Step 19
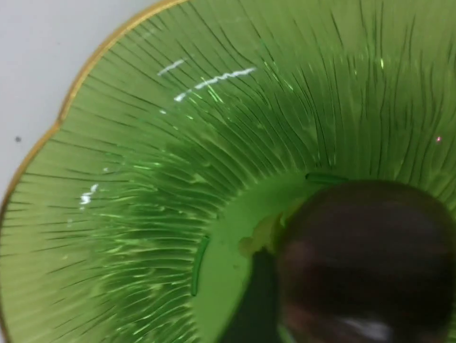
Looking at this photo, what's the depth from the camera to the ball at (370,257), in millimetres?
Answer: 117 millimeters
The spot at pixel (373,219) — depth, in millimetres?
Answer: 123 millimeters
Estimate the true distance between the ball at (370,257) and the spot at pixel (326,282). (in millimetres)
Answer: 14 millimeters
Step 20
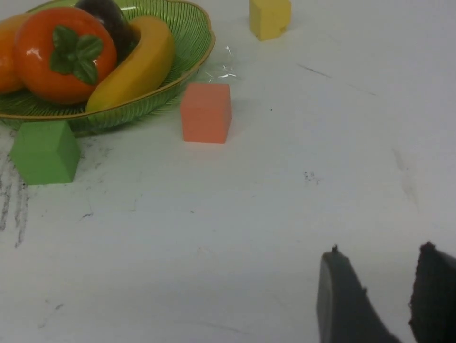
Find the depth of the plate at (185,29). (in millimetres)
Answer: 468 millimeters
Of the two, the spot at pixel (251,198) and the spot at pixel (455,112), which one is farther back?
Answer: The spot at pixel (455,112)
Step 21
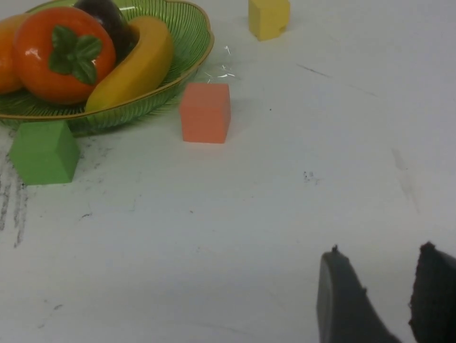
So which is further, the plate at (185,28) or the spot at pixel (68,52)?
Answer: The plate at (185,28)
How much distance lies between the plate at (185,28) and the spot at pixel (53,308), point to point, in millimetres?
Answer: 327 millimeters
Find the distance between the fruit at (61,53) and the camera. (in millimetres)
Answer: 355 millimeters
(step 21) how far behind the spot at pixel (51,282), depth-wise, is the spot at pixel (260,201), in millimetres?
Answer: 40 millimeters
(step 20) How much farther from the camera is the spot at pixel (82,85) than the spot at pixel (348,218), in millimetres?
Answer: 82 millimeters
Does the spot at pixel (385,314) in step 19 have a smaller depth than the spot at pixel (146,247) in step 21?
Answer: Yep
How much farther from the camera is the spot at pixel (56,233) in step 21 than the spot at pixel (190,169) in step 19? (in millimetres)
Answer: 101 millimeters
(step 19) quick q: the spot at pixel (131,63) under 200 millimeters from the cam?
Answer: Yep
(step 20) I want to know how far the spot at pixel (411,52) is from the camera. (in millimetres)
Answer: 439 millimeters
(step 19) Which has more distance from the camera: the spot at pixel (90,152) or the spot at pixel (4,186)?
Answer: The spot at pixel (4,186)
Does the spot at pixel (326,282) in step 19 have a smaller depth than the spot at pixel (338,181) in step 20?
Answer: Yep
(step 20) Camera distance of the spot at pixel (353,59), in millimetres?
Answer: 438 millimeters
